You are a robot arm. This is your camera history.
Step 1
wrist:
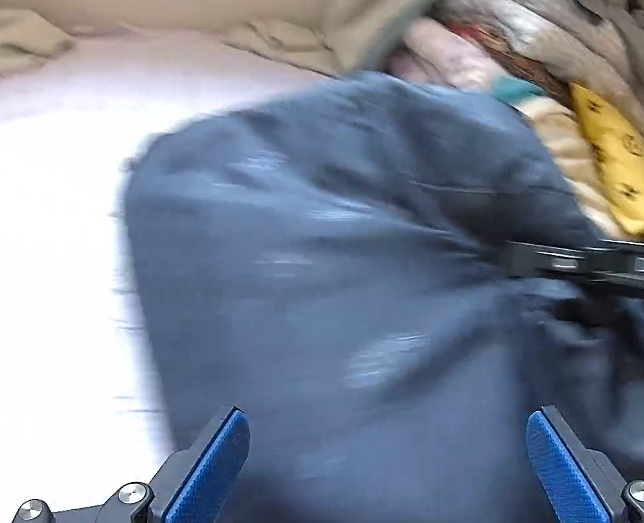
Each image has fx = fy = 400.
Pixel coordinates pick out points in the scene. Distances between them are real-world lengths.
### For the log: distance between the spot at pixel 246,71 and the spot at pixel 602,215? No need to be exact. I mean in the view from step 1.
about 68cm

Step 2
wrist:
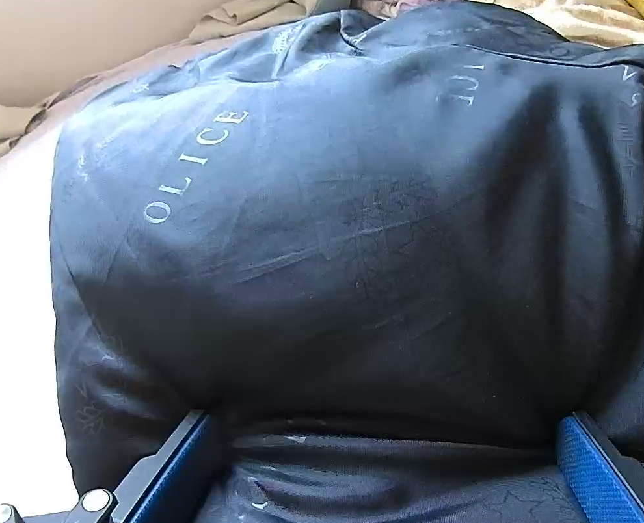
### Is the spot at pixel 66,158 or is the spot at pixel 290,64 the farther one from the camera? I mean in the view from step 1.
the spot at pixel 290,64

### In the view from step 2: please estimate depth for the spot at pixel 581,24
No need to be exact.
about 34cm

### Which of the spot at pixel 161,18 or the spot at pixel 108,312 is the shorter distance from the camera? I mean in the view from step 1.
the spot at pixel 108,312

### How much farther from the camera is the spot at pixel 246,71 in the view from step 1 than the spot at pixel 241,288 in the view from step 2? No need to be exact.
58cm

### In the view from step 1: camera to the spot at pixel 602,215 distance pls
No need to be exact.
about 55cm

